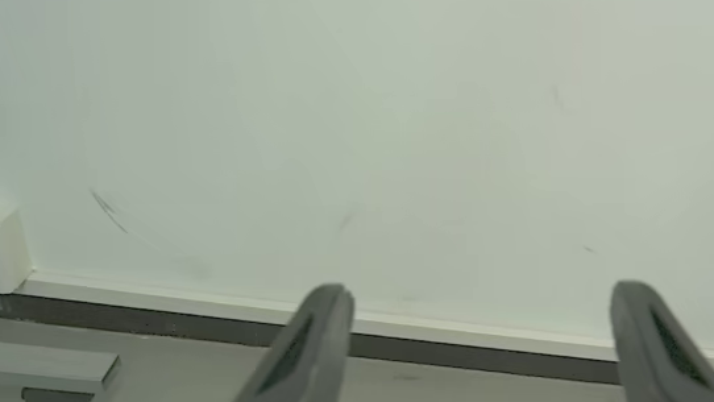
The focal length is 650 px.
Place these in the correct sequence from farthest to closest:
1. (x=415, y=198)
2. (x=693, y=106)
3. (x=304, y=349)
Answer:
(x=415, y=198)
(x=693, y=106)
(x=304, y=349)

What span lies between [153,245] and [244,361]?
17.6 centimetres

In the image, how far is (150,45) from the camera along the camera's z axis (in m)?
0.68

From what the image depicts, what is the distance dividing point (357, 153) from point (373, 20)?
0.14 metres

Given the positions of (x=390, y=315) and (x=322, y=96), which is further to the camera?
(x=390, y=315)

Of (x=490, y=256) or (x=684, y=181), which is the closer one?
(x=684, y=181)

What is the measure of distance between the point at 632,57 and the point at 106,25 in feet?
1.69

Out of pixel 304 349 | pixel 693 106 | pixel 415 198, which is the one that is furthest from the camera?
pixel 415 198

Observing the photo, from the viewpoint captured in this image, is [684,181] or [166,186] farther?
[166,186]

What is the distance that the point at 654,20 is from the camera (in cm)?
58.2

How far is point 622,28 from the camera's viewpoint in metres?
0.59

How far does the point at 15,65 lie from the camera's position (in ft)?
2.36

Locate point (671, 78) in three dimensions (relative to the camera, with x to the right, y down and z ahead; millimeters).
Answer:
(310, -123, 602)

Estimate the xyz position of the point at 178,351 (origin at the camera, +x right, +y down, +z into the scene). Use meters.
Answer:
(-0.218, 0.188, 0.834)

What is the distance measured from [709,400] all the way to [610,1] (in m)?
0.58

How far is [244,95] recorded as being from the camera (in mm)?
692

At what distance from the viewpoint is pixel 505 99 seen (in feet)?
2.11

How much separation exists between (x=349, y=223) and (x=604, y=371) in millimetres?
380

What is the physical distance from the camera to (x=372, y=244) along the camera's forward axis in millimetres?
751

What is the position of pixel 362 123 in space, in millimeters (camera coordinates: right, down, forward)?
(9, -80, 682)

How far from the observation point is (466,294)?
0.76 m

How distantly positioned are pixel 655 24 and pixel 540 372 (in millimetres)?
446

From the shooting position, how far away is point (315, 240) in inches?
29.92
